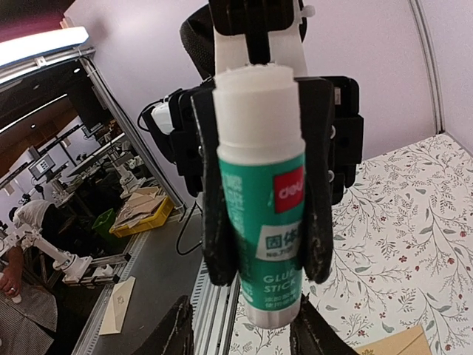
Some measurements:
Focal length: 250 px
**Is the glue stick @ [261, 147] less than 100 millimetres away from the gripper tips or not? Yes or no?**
yes

